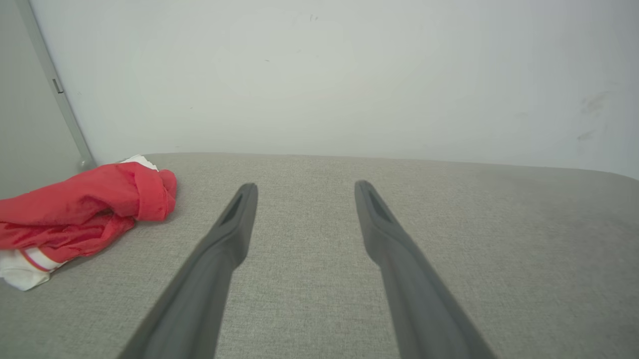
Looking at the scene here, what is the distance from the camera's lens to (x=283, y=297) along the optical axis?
21.8cm

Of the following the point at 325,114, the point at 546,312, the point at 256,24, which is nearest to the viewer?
the point at 546,312

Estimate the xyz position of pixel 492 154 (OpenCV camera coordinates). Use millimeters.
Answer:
(479, -69, 677)

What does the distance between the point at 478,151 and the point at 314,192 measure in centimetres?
55.3

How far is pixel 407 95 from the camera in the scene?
60.2 centimetres

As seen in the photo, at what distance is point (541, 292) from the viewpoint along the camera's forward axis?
0.23 metres

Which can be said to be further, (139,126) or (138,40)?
(139,126)

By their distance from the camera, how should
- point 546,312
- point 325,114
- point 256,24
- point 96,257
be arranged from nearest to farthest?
point 546,312 → point 96,257 → point 256,24 → point 325,114

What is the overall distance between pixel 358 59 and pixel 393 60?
8.0cm

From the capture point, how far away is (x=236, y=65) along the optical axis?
0.57 meters

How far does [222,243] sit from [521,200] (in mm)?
437

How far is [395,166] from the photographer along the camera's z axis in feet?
1.49

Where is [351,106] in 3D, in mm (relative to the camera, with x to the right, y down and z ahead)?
(78, -185, 617)

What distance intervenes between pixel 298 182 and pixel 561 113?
0.73m

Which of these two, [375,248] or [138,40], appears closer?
[375,248]

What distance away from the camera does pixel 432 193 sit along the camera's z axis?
14.46 inches

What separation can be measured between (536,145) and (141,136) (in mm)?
1096

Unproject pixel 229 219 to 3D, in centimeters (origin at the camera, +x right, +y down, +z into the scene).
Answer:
(-3.2, 1.4, 8.6)

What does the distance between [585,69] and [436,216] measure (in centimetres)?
64.3

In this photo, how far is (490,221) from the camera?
0.31 m

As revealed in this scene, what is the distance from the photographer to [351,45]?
0.55m

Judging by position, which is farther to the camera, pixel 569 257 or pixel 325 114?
pixel 325 114

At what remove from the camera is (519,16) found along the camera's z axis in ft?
1.68
